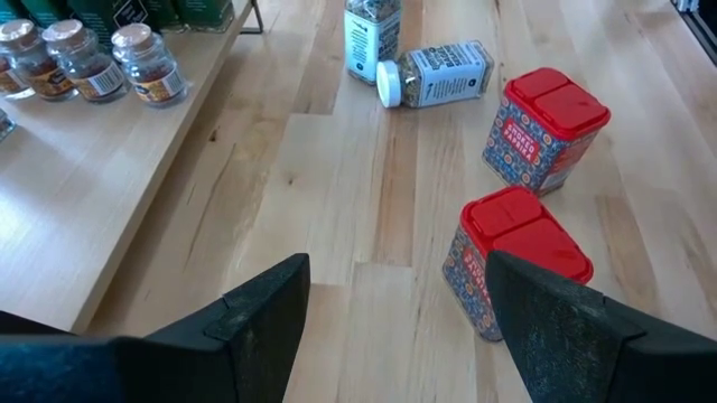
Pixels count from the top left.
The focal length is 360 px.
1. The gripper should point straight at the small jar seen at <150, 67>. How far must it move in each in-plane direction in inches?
Move 7.2in left and 2.4in up.
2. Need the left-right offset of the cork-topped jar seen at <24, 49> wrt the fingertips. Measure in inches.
Around 11.3in left.
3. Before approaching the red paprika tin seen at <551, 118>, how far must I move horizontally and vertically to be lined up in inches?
Adjust 4.7in right and 1.1in up.
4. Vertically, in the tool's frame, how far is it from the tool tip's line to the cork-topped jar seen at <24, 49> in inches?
Nudge it 2.9in up.
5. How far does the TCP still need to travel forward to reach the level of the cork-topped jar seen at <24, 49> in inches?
The cork-topped jar seen at <24, 49> is 8.8in ahead.
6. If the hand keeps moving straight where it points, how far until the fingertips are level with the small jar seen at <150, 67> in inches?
Estimated 8.5in.
